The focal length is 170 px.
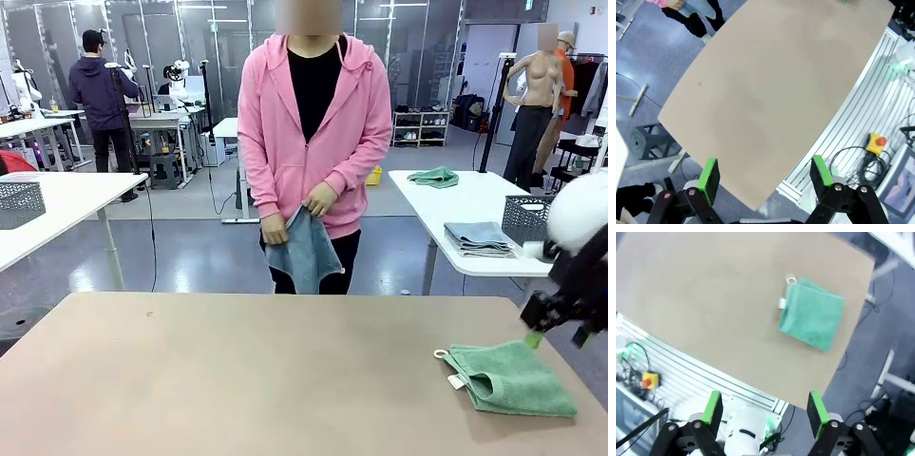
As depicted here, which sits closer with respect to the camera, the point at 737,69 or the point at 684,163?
the point at 737,69

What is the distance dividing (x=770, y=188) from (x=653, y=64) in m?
2.078

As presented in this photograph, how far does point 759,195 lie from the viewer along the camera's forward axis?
591mm

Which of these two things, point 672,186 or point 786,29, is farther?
point 672,186

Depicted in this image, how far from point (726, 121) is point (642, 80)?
1931mm

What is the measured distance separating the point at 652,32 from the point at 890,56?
2.707 m

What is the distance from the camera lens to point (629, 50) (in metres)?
1.905

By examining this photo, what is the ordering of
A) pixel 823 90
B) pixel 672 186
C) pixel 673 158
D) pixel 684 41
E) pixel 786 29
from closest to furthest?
pixel 823 90 < pixel 786 29 < pixel 673 158 < pixel 672 186 < pixel 684 41

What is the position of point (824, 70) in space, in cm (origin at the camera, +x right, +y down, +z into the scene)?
(22.2, -16.7, 59.2)

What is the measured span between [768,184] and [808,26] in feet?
2.103

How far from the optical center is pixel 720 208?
1499 mm

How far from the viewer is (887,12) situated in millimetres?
563

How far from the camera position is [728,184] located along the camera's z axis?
0.611 meters

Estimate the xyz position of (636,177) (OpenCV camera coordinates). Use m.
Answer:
(-1.720, 0.845, 1.694)

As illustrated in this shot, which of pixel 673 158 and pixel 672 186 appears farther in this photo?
pixel 672 186

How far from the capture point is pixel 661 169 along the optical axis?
64.28 inches

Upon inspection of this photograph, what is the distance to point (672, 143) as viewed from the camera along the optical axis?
5.337 ft

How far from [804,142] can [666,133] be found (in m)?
1.492

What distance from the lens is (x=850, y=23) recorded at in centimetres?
58.9

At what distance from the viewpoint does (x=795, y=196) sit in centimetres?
70.2

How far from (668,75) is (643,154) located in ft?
3.100

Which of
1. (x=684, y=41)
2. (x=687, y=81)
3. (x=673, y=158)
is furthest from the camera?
(x=684, y=41)

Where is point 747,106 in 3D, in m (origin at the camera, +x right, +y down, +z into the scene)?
(-0.065, -0.033, 0.624)
